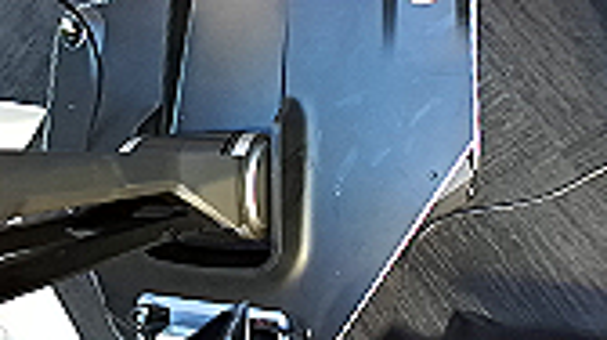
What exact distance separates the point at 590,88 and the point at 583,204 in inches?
7.91

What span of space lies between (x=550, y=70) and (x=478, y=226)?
30.5 cm

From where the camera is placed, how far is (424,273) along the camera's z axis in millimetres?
631

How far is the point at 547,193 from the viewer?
0.564m

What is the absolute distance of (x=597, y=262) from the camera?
0.548 m

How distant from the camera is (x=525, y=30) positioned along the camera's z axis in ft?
1.861

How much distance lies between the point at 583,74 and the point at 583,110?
63mm

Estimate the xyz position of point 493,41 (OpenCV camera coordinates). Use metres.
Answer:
(0.372, -0.246, 0.588)

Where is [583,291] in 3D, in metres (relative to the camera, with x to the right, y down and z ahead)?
(0.517, 0.212, 0.560)

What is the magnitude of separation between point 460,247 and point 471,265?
41 millimetres

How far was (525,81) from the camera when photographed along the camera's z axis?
57.0cm

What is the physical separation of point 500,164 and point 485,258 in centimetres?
18.0

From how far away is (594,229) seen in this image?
542 mm

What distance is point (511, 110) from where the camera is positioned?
57.8 cm

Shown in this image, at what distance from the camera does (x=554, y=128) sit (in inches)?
21.90

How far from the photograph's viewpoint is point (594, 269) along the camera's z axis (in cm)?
55.1

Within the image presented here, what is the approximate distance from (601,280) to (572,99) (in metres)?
0.322

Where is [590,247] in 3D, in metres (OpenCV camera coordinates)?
(0.518, 0.131, 0.547)
